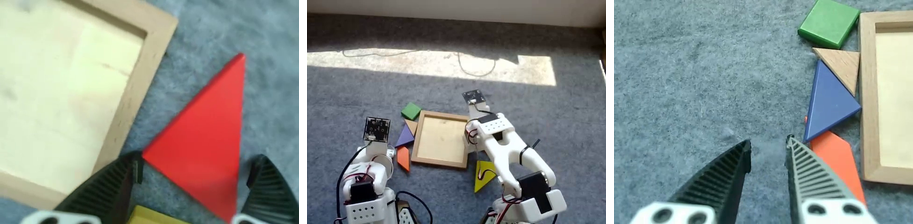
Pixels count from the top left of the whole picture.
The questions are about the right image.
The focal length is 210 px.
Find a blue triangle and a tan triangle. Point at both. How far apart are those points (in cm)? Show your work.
Blue triangle: at (829, 103), depth ≈ 14.3 cm
Tan triangle: at (843, 65), depth ≈ 15.0 cm
Offset in the image plane ≈ 3.0 cm
Depth offset = 15.0 - 14.3 = 0.7 cm
Distance = √(offset in the image plane² + depth offset²) = √(3.0² + 0.7²) = 3.1 cm
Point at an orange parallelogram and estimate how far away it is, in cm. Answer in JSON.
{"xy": [840, 158], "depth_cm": 13.5}
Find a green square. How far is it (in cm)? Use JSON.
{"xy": [829, 20], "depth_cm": 16.0}
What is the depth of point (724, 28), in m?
0.188
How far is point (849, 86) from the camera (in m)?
0.146
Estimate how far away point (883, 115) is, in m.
0.144
